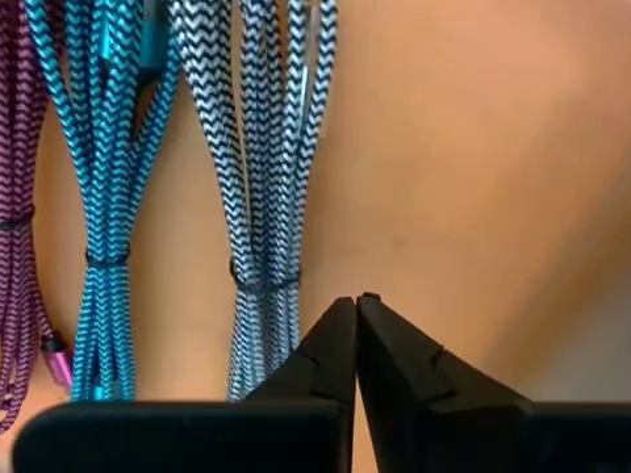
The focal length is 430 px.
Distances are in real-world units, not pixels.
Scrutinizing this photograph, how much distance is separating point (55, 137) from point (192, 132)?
0.039 meters

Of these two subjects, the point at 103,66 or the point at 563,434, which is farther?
the point at 103,66

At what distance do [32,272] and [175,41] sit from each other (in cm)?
8.4

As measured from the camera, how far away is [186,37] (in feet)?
0.291

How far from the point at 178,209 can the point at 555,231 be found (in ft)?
0.363

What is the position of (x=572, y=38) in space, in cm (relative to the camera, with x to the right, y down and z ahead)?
(6.1, -4.7, 10.0)

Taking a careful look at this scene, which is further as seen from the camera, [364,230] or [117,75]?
[364,230]

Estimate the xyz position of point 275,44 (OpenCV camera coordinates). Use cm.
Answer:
(-0.9, -4.4, 9.7)

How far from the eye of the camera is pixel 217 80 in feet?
0.309

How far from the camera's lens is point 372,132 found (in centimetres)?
11.3

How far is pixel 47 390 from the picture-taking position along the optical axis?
153 mm

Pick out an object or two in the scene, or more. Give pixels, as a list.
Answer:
- black-and-white cable [281, 284]

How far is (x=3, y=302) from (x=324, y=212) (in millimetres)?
98

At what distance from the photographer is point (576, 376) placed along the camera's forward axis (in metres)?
0.149

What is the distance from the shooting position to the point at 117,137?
4.10 inches

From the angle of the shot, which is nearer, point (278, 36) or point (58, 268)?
point (278, 36)

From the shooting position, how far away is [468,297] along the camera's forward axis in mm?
136

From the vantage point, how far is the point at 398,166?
11.7cm
